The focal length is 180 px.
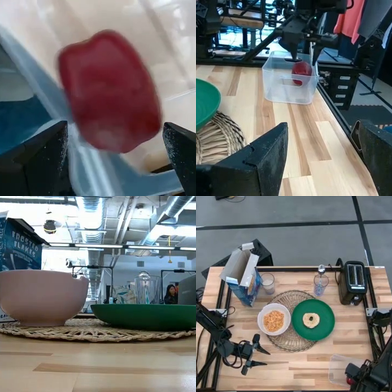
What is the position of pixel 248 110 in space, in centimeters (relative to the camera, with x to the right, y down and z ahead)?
(-10.0, 2.9, 40.6)

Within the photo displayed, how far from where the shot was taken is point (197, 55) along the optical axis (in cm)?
61.2

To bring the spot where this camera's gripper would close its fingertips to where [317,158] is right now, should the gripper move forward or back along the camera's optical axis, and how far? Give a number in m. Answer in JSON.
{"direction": "forward", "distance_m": 0.191}

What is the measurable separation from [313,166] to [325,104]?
21.5 centimetres

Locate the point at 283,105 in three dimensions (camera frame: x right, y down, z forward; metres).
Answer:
(-0.025, 0.018, 0.444)

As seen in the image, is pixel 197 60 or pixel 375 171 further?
pixel 197 60

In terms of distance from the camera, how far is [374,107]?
230.4cm

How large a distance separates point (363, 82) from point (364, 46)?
98.96 inches

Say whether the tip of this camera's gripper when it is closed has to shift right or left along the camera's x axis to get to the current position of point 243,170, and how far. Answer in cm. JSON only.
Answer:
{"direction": "left", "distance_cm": 3.3}

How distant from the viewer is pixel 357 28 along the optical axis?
3.381 m

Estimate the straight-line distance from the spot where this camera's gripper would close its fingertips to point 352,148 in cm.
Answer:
25.1

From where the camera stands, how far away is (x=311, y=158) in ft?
0.973

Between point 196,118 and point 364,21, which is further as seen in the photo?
point 364,21

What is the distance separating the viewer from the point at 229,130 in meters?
0.334

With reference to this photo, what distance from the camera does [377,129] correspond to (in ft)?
0.295

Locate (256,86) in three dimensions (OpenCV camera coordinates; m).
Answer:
(-0.108, -0.034, 0.521)

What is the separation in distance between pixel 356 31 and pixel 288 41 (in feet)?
11.331

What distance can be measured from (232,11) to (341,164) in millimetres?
2228

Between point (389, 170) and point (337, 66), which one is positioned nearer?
point (389, 170)

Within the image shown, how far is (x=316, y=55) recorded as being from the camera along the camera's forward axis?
0.504 meters

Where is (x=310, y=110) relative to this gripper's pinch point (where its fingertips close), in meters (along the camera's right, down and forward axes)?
(0.022, 0.010, 0.327)

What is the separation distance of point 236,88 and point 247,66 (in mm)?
177

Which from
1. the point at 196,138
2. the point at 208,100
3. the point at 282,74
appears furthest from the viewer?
the point at 282,74

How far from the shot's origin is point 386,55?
316.0 centimetres

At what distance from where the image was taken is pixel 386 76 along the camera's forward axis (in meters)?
3.209

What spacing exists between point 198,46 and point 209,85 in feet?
0.897

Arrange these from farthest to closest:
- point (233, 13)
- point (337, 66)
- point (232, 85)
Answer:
point (233, 13), point (337, 66), point (232, 85)
